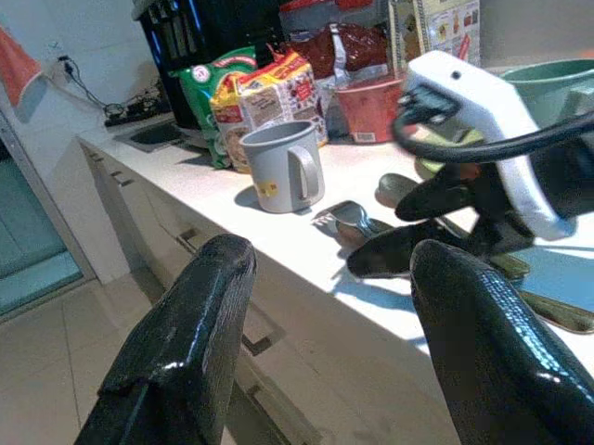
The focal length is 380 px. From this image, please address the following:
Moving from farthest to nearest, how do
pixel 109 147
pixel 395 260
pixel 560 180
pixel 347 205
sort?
pixel 109 147 > pixel 347 205 > pixel 395 260 > pixel 560 180

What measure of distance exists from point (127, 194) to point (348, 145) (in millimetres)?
670

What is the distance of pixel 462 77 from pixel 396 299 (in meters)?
0.137

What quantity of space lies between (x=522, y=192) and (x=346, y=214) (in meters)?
0.169

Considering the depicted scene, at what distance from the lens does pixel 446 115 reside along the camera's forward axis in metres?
0.170

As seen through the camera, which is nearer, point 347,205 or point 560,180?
point 560,180

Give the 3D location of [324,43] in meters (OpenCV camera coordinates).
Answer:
(0.038, -0.269, 0.569)

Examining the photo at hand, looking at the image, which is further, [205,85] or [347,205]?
[205,85]

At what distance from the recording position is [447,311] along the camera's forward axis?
8.0 cm

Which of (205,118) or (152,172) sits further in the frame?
(152,172)

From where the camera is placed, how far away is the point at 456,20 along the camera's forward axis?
56.6 centimetres

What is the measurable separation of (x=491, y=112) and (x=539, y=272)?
122 millimetres

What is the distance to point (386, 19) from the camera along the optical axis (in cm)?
59.2

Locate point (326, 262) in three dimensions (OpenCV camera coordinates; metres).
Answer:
(0.021, 0.034, 0.303)

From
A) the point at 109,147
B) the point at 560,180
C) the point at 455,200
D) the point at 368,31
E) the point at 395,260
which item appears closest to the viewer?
the point at 560,180

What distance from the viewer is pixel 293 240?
35.0 centimetres

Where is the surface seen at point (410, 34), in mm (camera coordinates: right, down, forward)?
(167, -280, 565)

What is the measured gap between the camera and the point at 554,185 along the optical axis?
0.537 feet

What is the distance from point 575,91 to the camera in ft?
0.996

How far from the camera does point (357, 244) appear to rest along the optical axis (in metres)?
0.313

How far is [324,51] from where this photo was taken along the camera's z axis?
571 millimetres

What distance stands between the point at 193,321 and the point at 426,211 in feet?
0.586

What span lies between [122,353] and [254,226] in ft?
1.098
